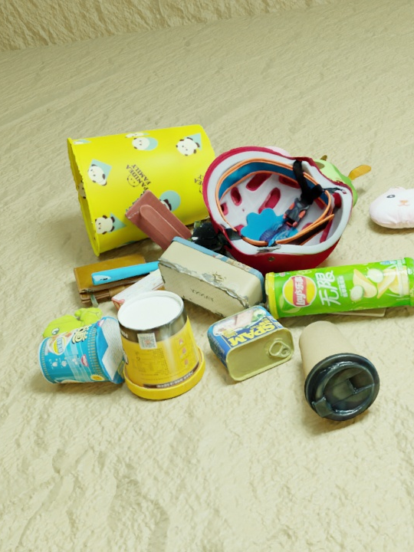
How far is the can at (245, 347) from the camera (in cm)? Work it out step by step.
Opposite edges: (218, 359), (288, 329)
True span across the line of sight ≈ 10.8 cm
Span in pixels = sqrt((288 - 218)^2 + (359 - 329)^2) = 76 px
Focal length ≈ 700 px
Distance = focal length * true span / span in pixels = 700 * 10.8 / 76 = 99.5 cm
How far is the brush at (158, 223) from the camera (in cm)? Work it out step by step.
Opposite edges: (141, 194), (188, 238)
True span across the line of sight ≈ 11.6 cm
Span in pixels = sqrt((188 - 141)^2 + (238 - 194)^2) = 64 px
Distance = focal length * true span / span in pixels = 700 * 11.6 / 64 = 126.9 cm
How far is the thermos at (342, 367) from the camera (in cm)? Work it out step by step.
Opposite edges: (331, 323), (332, 420)
True span across the line of sight ≈ 12.5 cm
Span in pixels = sqrt((332 - 331)^2 + (420 - 323)^2) = 97 px
Distance = focal length * true span / span in pixels = 700 * 12.5 / 97 = 90.2 cm
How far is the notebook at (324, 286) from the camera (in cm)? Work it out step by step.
Opposite edges: (265, 296), (399, 283)
True span across the line of sight ≈ 21.4 cm
Span in pixels = sqrt((399 - 265)^2 + (296 - 283)^2) = 135 px
Distance = focal length * true span / span in pixels = 700 * 21.4 / 135 = 111.0 cm
